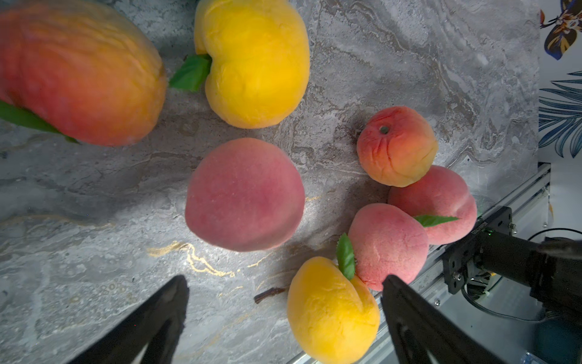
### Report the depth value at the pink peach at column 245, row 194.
Maybe 111 millimetres.

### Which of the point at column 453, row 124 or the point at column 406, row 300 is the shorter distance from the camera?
The point at column 406, row 300, by the look of it.

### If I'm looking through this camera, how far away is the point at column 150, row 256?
Close to 158 millimetres.

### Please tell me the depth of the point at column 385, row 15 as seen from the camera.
I'd estimate 226 millimetres.

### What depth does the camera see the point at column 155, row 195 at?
Close to 155 millimetres.

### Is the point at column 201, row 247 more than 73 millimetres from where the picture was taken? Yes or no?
Yes

